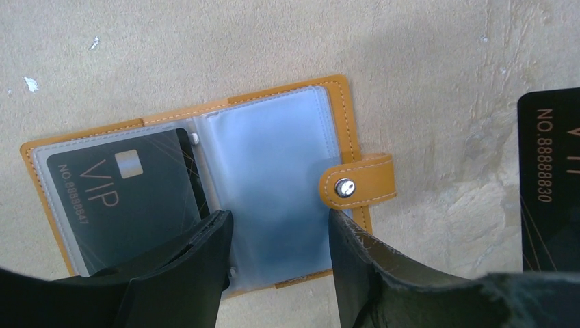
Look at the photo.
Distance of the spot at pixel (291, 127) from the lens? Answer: 14.4 centimeters
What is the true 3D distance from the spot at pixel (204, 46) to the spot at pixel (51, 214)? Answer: 11.7 centimeters
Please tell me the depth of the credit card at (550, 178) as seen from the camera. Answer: 7.1 centimeters
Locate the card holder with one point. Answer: (273, 137)
